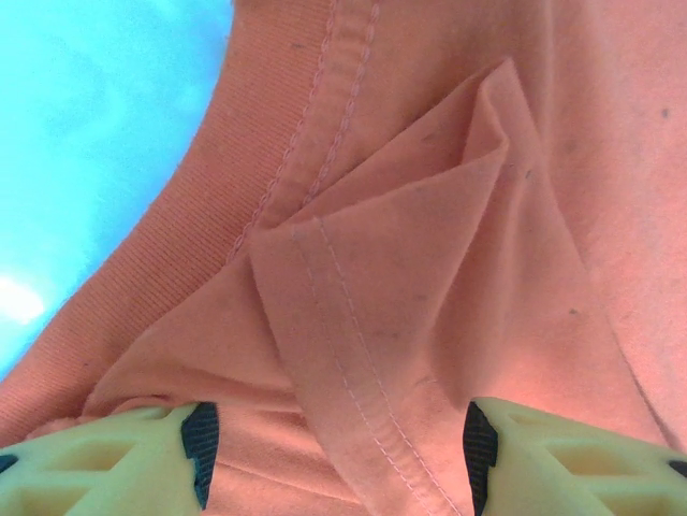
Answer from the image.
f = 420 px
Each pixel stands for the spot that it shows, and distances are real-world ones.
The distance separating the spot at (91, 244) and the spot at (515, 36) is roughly 11 cm.
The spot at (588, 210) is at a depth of 12 cm.
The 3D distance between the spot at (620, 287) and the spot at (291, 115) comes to 11 cm.
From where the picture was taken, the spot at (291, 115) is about 9 cm away.
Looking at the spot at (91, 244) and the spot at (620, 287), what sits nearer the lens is the spot at (91, 244).
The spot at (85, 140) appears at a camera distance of 8 cm.
